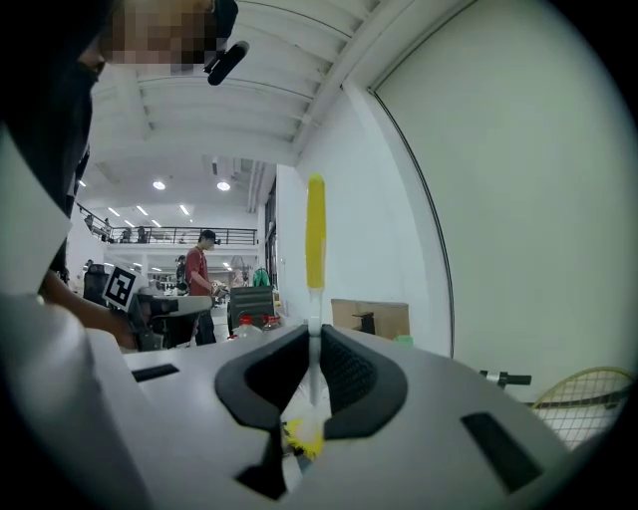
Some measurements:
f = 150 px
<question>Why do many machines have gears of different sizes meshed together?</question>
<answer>Meshing gears of different sizes lets a machine trade speed for turning force, or the other way round.</answer>
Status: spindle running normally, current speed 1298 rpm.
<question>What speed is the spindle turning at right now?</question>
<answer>The spindle is turning at 1298 rpm.</answer>
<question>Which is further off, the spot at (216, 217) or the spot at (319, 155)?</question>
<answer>The spot at (216, 217) is further.</answer>
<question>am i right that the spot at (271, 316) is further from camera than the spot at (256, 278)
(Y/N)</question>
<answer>N</answer>
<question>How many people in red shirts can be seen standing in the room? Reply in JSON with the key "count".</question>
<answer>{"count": 1}</answer>
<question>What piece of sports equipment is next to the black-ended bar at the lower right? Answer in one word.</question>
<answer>Racket</answer>
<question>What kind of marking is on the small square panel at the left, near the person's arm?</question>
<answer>Black-and-white blocky square pattern</answer>
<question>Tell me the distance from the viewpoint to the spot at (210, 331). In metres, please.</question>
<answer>Depth: 1.32 meters.</answer>
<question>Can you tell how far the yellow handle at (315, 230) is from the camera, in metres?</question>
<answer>Looks like 0.10 meters.</answer>
